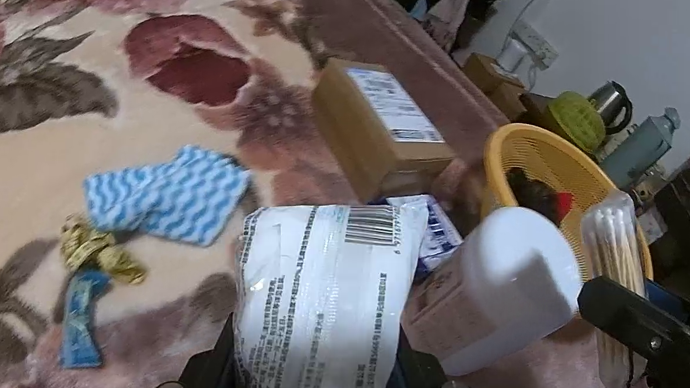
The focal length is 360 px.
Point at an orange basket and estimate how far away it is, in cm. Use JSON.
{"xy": [549, 159], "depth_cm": 43.1}
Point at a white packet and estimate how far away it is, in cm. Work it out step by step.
Position in the image: (324, 276)
Opposite edges: (234, 344), (396, 349)
Apparent size = sqrt((396 - 234)**2 + (349 - 344)**2) = 162 px
True size ~ 4.3 cm
Distance = focal length * true size / apparent size = 360 * 4.3 / 162 = 9.6 cm
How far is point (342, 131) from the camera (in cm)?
39.8
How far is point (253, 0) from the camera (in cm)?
53.4
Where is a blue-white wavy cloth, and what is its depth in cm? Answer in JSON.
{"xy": [187, 199], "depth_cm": 28.9}
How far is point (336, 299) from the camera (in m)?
0.095
